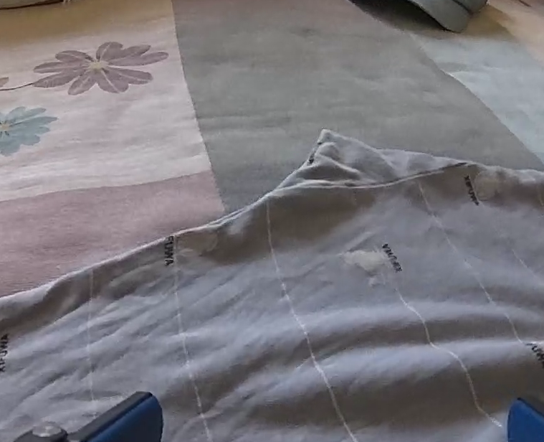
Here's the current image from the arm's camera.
Prompt: Range to the point at (532, 276)?
Response: 10.4 in.

Prompt: For this image, determine the depth of the point at (14, 39).
Response: 17.7 in.

Prompt: How far is the point at (235, 10) from where the picture was taken?
Response: 20.7 in.

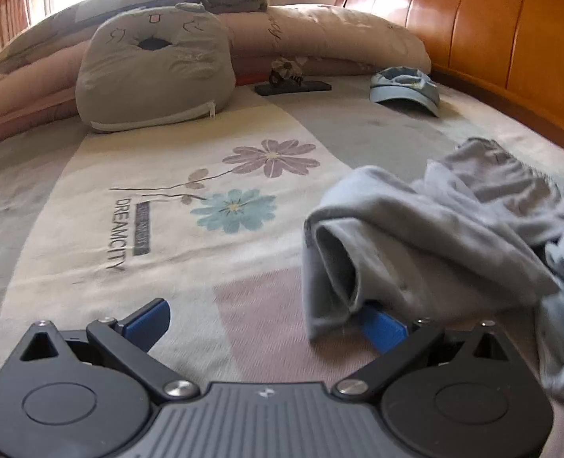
Prompt: Range to the point at (368, 299)?
Response: 5.3 in.

Prompt: For this image, determine the depth of the point at (115, 56).
Response: 16.3 in.

Prompt: How far is the point at (236, 329) from where the picture was taken?
Response: 6.2 in.

